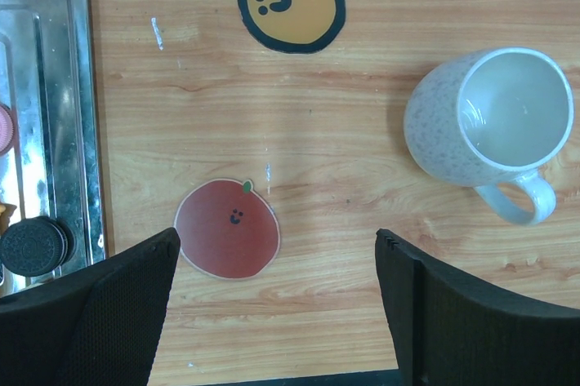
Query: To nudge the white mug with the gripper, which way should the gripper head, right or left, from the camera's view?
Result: right
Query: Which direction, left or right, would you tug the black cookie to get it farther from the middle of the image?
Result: left
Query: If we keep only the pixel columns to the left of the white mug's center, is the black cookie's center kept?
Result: yes
